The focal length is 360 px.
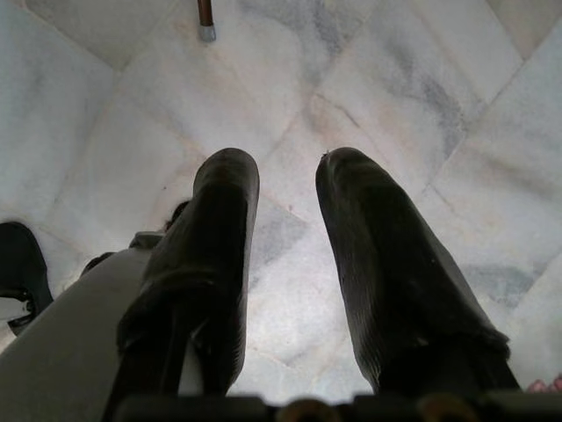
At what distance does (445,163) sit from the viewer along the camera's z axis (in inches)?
27.66

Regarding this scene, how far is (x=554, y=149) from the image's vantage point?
28.70 inches

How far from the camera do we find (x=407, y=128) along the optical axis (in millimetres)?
685

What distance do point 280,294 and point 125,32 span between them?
53.7 cm

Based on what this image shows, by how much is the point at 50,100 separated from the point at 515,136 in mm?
867

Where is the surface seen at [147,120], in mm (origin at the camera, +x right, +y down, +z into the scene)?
(-228, -145, 618)

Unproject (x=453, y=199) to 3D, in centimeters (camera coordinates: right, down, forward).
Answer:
(34.8, -1.1, 71.2)

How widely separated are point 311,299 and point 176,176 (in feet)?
1.122

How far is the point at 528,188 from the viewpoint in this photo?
731 mm

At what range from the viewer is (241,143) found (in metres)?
0.644

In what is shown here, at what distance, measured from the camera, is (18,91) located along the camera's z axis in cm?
58.7

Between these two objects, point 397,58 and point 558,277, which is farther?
point 558,277

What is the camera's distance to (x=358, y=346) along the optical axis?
103 mm

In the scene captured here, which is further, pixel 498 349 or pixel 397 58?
pixel 397 58

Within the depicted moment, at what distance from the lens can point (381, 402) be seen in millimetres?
62

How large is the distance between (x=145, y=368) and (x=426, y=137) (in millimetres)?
711

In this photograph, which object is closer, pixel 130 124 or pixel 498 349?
pixel 498 349
